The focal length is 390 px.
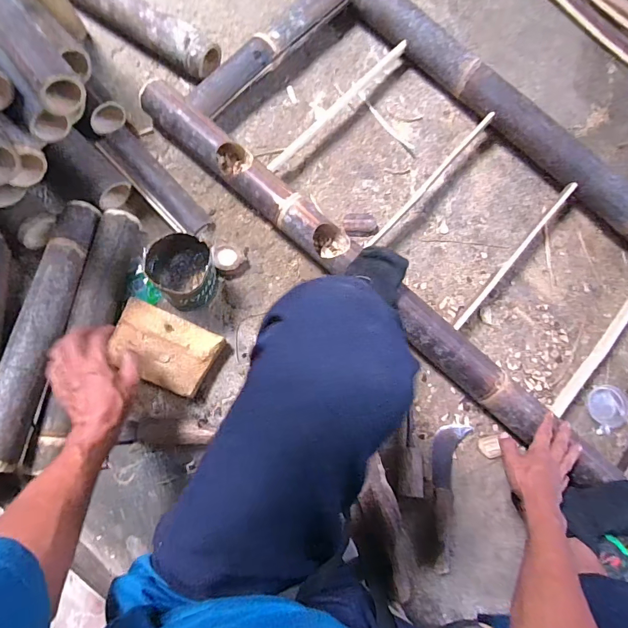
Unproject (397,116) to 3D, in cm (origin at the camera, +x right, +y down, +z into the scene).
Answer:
(17.3, -41.0, 81.6)

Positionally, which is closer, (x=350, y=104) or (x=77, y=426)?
(x=77, y=426)

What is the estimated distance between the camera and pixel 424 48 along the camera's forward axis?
0.773 meters

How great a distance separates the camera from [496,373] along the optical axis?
0.662 metres

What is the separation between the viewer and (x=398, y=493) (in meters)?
0.653

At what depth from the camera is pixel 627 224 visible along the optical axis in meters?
0.749

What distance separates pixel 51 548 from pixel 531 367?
76.6 cm

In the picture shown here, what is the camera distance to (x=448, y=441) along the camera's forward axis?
68.6cm

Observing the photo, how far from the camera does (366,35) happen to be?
0.833 meters

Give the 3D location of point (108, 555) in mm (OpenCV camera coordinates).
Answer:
(-323, 380, 619)

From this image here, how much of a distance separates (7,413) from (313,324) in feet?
1.728

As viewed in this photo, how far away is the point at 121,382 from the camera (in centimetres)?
51.5

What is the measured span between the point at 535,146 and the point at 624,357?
0.447m

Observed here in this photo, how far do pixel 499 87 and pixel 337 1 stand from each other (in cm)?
36.2

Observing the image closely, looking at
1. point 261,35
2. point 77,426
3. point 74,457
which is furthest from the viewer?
point 261,35

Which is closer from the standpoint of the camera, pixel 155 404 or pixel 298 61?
pixel 155 404

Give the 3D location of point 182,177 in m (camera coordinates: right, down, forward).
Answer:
(-0.251, -0.262, 0.754)

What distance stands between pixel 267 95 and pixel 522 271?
0.623 meters

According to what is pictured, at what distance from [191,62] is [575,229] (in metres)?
0.821

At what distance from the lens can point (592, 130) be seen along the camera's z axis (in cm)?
83.7

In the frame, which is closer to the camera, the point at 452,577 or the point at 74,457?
the point at 74,457

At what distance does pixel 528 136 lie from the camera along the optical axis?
30.38 inches

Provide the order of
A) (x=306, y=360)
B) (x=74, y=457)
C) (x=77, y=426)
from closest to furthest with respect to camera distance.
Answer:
(x=306, y=360), (x=74, y=457), (x=77, y=426)
